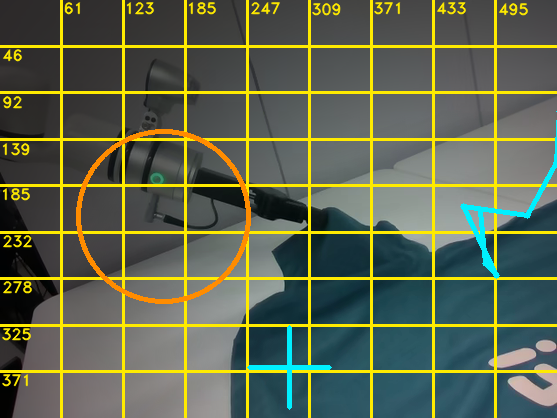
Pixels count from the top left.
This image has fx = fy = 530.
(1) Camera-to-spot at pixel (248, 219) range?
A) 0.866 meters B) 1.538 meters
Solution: A) 0.866 meters
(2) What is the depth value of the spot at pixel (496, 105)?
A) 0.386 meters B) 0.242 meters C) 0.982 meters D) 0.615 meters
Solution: C) 0.982 meters
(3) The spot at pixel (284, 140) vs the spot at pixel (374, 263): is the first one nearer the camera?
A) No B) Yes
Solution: A) No
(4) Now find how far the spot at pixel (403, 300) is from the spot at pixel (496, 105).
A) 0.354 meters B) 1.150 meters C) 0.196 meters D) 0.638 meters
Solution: D) 0.638 meters
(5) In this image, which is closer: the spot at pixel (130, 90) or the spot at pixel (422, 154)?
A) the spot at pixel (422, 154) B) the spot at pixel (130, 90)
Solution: B) the spot at pixel (130, 90)
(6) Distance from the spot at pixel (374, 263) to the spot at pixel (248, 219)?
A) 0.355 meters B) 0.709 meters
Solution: A) 0.355 meters
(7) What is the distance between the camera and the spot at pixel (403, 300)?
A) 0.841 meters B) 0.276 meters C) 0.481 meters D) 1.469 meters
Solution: C) 0.481 meters
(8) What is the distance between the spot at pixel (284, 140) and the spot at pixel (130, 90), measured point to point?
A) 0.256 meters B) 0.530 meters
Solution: A) 0.256 meters
